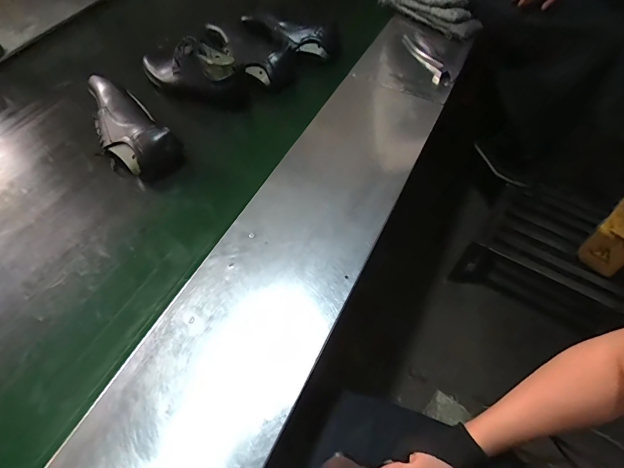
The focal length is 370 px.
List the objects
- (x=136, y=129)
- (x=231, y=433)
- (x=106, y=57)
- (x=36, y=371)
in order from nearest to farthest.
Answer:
1. (x=231, y=433)
2. (x=36, y=371)
3. (x=136, y=129)
4. (x=106, y=57)

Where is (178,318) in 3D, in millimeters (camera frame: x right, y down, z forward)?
(-186, 118, 518)

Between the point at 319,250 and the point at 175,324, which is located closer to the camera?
the point at 175,324

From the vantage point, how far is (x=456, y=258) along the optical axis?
127.5cm

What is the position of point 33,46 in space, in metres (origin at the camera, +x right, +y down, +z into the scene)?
(-0.722, -0.486, 0.964)

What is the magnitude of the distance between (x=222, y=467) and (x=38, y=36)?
3.660 ft

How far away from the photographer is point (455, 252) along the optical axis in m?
1.268

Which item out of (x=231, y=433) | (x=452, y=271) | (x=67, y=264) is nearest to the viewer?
(x=231, y=433)

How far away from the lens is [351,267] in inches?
22.15

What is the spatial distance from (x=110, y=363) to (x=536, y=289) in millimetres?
1296

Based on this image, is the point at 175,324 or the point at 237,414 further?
the point at 175,324

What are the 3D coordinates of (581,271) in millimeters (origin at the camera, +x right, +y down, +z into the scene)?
(819, 113, 1131)

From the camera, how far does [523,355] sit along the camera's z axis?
130.6 cm

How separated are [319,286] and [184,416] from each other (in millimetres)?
240

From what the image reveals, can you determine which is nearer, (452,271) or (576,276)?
(576,276)

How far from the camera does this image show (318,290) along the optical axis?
0.542 meters

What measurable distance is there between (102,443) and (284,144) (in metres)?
0.683

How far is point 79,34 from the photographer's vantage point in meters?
1.054

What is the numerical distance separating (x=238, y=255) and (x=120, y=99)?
41.3 cm

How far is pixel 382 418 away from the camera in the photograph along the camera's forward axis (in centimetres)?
58.2

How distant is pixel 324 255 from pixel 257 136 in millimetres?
422

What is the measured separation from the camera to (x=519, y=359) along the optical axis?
4.295 feet

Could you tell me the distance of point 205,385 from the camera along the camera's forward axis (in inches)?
18.57
